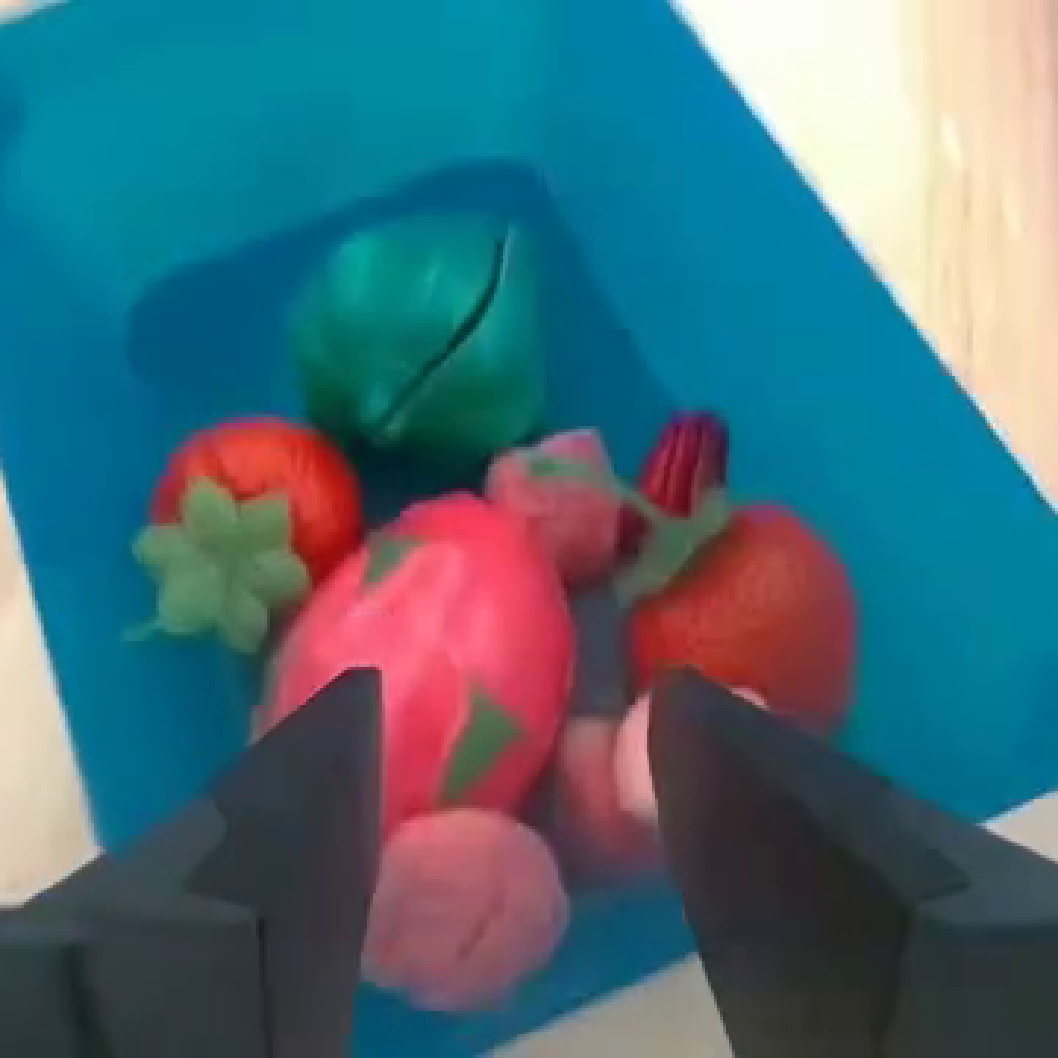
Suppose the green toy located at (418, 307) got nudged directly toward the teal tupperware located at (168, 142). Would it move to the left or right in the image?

Left.

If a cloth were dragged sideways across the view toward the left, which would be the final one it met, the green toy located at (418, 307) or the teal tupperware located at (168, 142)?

The teal tupperware.

